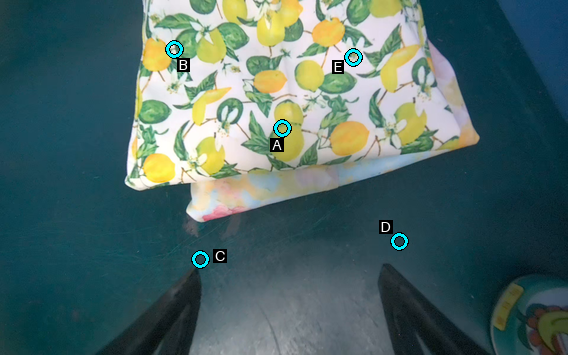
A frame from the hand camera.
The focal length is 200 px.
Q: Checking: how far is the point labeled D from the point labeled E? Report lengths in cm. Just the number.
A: 13.9
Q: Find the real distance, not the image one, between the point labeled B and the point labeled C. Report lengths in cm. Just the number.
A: 16.3
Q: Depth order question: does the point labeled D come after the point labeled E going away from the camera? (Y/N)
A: Y.
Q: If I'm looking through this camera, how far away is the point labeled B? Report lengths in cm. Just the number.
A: 14.5
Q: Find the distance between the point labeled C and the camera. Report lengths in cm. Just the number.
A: 18.3
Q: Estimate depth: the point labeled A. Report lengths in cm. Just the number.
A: 13.0
